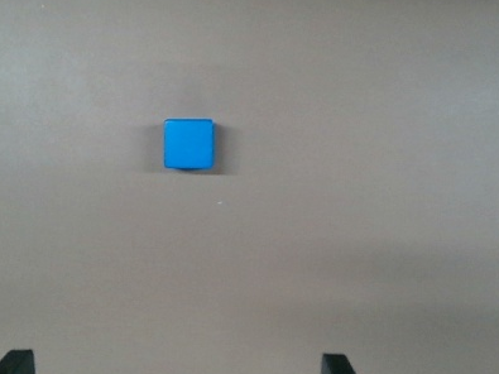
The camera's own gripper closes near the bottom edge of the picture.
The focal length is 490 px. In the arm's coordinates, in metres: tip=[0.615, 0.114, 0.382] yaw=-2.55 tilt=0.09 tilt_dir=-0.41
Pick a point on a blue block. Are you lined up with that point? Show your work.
Blue block: pixel (188, 135)
Going straight down, the gripper lands at: (218, 225)
Gap right in the image ≈ -0.027 m
Gap up in the image ≈ 0.098 m
Image right, in the arm's axes = (cos(yaw), sin(yaw)) = (cos(-2.55), sin(-2.55)) = (-0.830, -0.558)
Image up, in the arm's axes = (-sin(yaw), cos(yaw)) = (0.558, -0.830)
Move = gap right × image right + gap up × image up = -0.027 × (-0.830, -0.558) + 0.098 × (0.558, -0.830) = (0.077, -0.066) m
New position = tip + move = (0.615, 0.114) + (0.077, -0.066) = (0.692, 0.048) m
Length of the move = √(0.077² + (-0.066)²) = 0.101 m
Lined up (within 0.02 m)? 0.101 ≥ 0.02, so no
